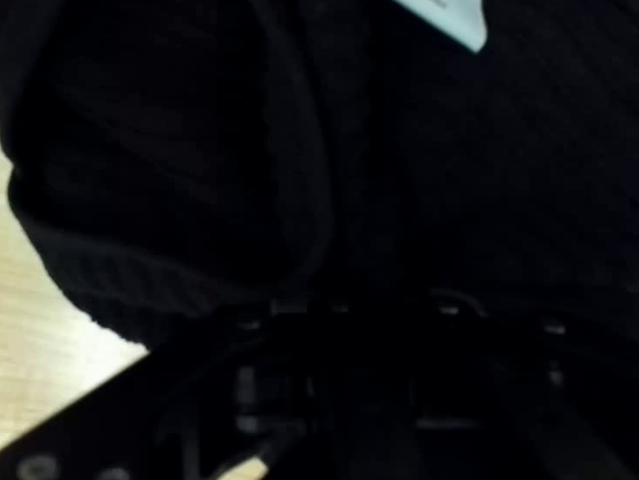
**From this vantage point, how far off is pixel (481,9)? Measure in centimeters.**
16

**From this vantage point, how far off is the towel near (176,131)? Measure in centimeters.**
16

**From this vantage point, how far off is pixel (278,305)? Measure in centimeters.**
13

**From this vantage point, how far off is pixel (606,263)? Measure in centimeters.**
16

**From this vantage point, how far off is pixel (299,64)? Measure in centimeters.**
16

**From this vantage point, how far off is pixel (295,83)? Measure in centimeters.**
16

